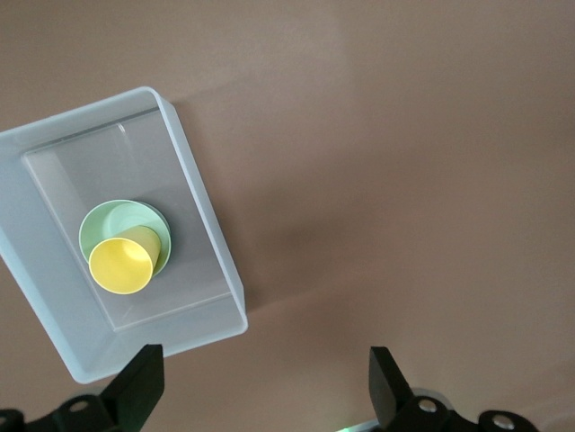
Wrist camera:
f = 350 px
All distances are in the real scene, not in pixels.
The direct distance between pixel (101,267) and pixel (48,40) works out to 11.7 inches.
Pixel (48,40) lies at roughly 17.2 inches from the camera.
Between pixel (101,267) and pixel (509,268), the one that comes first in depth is pixel (101,267).
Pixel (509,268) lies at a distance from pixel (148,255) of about 22.6 inches.
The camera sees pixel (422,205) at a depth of 21.4 inches.
